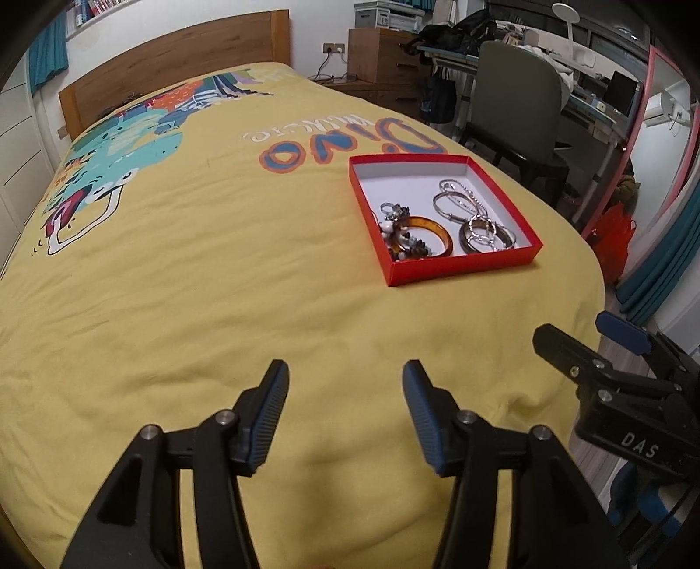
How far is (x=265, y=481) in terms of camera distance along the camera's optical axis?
0.502 feet

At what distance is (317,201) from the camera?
33.3 centimetres

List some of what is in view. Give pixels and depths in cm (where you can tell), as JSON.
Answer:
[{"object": "wooden headboard", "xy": [169, 58]}, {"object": "red box", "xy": [459, 266], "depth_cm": 25.4}, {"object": "amber bangle", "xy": [430, 226]}, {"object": "beaded bracelet", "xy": [408, 250]}, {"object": "grey chair", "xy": [511, 105], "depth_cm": 68.0}, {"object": "yellow bedspread", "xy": [197, 263], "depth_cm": 26.8}]

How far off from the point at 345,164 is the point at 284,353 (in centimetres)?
31.9

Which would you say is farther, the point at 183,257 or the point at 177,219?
the point at 177,219

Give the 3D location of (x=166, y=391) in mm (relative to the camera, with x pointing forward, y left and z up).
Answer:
(187, 159, -85)

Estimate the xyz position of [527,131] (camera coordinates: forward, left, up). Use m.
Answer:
(0.693, -0.672, 0.608)

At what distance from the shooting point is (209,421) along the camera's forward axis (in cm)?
6.9

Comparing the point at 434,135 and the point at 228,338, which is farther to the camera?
the point at 434,135

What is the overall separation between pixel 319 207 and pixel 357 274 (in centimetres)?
11.7

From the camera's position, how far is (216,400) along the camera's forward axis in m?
0.189

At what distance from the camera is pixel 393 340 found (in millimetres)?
220

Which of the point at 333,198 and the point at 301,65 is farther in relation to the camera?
the point at 301,65

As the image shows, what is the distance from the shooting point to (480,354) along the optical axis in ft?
0.696

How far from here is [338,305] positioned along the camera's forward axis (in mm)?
243

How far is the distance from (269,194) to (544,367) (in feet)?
1.265

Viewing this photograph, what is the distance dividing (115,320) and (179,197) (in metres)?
0.213

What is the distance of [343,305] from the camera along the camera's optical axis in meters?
0.243
